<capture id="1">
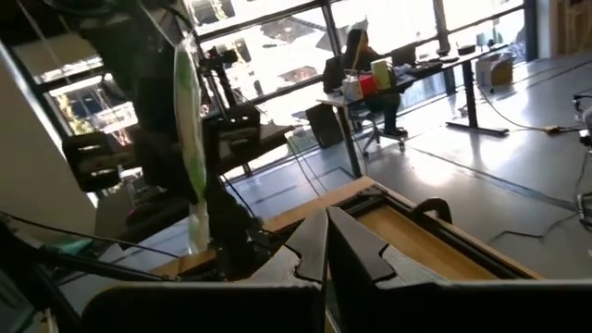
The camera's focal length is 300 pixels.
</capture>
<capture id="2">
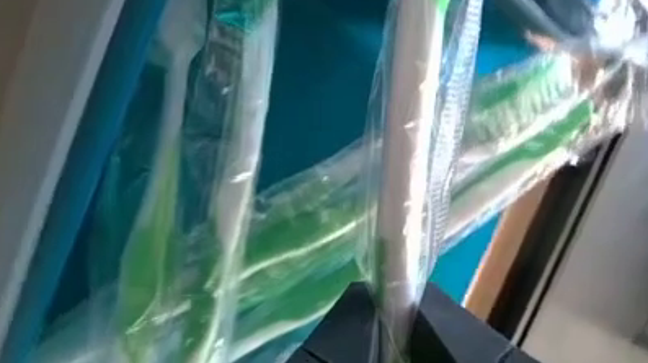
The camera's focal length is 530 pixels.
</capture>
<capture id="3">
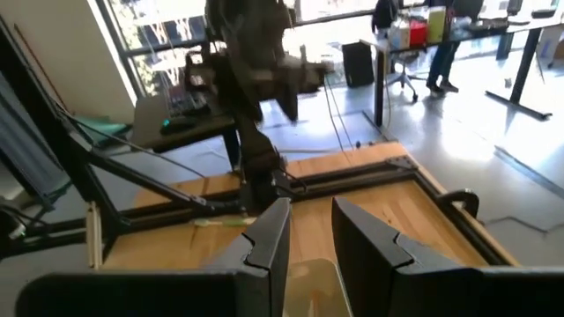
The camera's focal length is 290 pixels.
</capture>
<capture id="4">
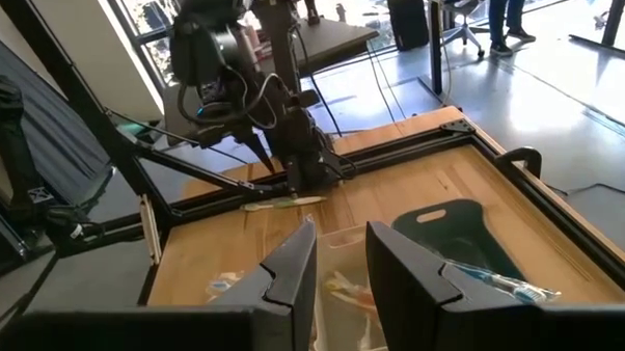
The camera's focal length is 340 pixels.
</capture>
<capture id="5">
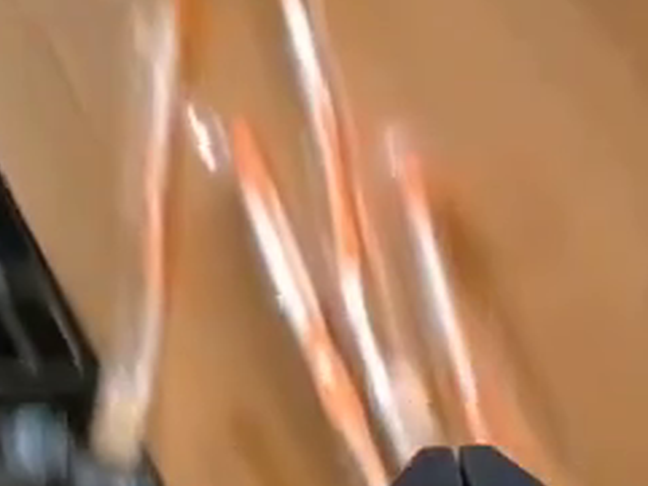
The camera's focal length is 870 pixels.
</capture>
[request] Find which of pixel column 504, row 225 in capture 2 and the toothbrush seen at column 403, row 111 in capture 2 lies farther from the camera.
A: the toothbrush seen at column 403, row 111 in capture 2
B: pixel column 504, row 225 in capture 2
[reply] B
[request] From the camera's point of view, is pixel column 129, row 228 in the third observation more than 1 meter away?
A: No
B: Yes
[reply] A
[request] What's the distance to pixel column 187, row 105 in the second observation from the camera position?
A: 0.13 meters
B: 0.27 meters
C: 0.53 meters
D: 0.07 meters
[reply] A
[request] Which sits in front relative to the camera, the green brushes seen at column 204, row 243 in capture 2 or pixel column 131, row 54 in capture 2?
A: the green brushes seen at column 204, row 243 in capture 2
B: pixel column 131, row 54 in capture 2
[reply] B
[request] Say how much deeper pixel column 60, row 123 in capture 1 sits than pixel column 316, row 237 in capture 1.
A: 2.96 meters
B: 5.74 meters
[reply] A
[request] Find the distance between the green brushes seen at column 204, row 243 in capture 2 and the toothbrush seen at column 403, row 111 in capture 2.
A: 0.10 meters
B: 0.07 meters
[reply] B
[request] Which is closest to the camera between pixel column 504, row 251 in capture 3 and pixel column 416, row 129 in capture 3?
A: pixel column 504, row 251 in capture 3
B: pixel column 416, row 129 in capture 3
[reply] A
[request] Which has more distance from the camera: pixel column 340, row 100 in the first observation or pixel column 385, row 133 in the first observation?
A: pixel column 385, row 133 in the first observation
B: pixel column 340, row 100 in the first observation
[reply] A
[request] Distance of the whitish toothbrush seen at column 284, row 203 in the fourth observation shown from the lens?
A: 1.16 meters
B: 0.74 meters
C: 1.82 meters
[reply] B
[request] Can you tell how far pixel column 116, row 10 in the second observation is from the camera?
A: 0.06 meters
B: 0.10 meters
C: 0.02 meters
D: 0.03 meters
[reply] B
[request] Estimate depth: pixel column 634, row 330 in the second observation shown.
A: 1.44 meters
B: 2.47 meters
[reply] B
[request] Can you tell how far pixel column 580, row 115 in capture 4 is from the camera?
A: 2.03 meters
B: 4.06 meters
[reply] A
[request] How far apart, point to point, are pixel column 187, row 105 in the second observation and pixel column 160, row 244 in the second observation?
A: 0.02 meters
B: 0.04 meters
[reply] B
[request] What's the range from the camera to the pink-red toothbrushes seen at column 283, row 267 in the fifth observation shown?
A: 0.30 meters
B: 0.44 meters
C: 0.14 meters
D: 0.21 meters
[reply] A
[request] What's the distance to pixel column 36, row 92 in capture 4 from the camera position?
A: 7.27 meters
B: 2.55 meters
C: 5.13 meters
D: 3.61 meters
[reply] B
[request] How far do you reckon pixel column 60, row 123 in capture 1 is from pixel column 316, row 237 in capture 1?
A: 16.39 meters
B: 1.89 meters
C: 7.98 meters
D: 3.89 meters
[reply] D
